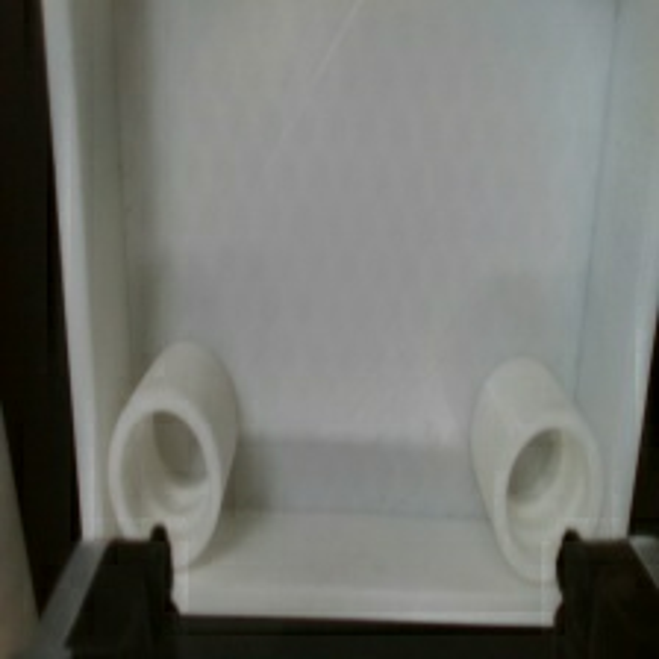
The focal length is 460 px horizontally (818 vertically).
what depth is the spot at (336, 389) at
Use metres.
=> approximately 0.162 m
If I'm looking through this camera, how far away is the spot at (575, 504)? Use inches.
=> approximately 5.7 in
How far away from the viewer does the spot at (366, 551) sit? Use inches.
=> approximately 6.1 in
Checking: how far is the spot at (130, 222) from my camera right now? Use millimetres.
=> approximately 150 mm
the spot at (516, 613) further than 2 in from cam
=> yes
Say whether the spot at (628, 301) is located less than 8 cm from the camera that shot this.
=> no
